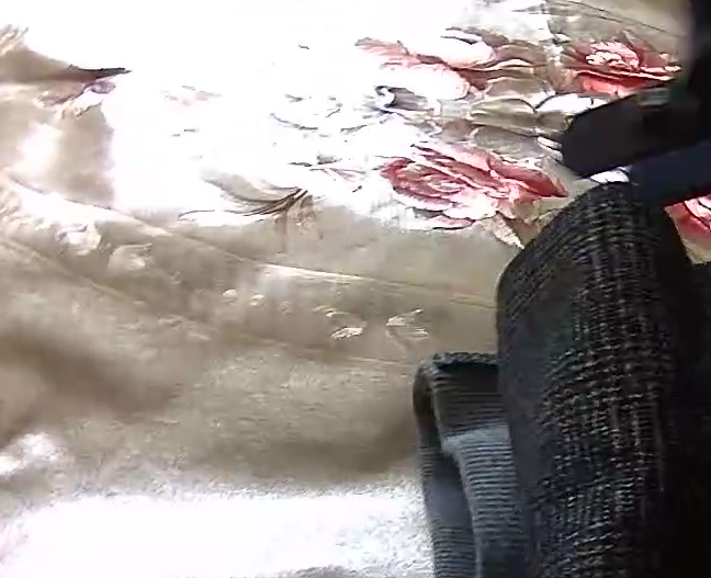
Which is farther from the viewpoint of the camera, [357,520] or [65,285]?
[65,285]

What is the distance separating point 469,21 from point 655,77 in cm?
12.6

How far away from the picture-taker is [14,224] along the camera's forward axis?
1.022 ft

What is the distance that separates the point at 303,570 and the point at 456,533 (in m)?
0.041

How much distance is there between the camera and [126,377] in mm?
252

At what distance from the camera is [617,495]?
0.136 m

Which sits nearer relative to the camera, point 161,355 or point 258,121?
point 161,355

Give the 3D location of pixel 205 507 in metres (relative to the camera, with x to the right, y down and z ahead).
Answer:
(-0.042, 0.057, 0.214)

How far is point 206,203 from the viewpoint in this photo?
0.319 meters

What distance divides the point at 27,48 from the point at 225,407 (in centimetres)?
29.8

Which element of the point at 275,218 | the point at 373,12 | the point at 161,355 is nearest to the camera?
the point at 161,355

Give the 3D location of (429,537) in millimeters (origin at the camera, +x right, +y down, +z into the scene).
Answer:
(18, 65, 207)

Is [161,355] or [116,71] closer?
[161,355]

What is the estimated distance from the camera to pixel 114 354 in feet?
0.849

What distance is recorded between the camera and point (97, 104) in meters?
0.384

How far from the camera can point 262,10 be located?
505 millimetres

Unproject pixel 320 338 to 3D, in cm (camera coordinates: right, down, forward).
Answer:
(-1.1, 1.6, 26.6)

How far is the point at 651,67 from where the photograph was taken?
1.620 feet

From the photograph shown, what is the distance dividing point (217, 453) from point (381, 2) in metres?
0.392

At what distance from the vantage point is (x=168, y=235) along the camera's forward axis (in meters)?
0.304

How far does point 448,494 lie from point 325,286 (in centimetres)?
9.8

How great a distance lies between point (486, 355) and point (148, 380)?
0.345 ft

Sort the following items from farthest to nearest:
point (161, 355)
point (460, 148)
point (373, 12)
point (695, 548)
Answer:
point (373, 12) > point (460, 148) > point (161, 355) > point (695, 548)
